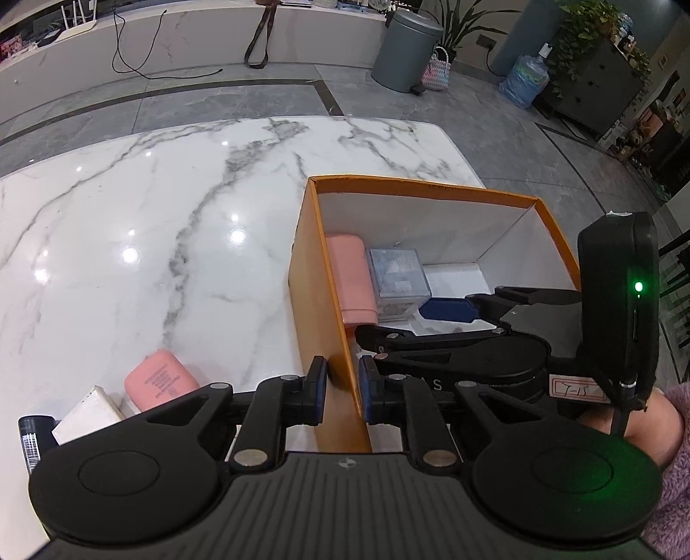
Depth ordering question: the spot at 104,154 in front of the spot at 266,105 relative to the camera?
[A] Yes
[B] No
A
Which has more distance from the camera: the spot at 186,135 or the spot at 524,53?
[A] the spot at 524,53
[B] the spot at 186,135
A
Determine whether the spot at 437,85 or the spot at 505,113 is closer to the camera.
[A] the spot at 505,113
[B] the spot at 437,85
B
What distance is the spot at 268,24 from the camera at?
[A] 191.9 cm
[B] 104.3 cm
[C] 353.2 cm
B
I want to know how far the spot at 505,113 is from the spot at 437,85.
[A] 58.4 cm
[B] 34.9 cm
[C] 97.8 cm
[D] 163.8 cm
A
